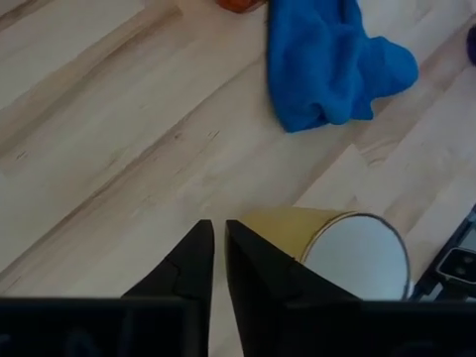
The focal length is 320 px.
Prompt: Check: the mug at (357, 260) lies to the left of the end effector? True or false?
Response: False.

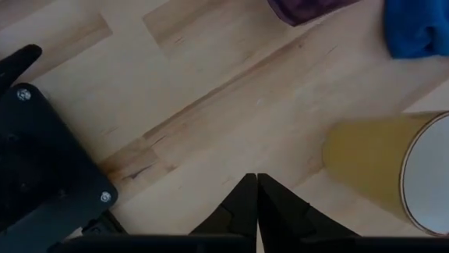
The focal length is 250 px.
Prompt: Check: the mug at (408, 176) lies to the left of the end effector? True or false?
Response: False.

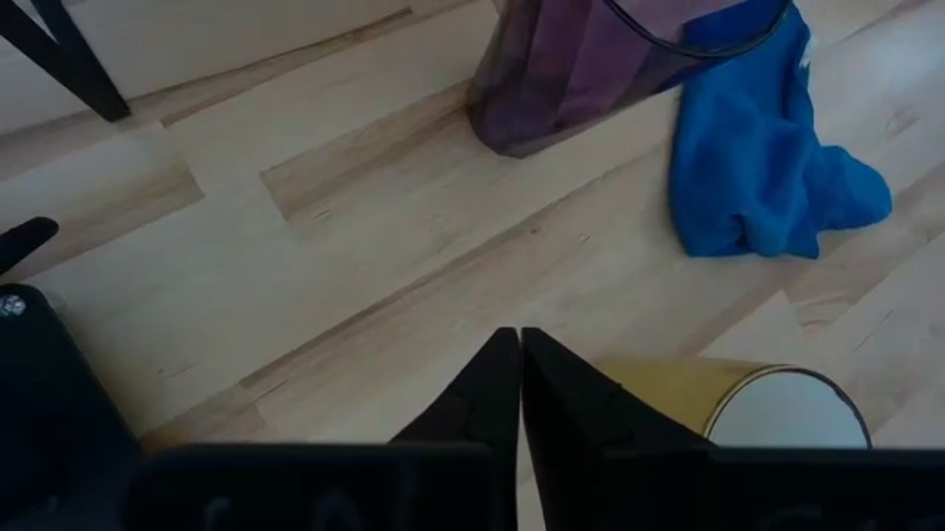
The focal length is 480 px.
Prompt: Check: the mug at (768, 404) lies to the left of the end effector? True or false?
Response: False.

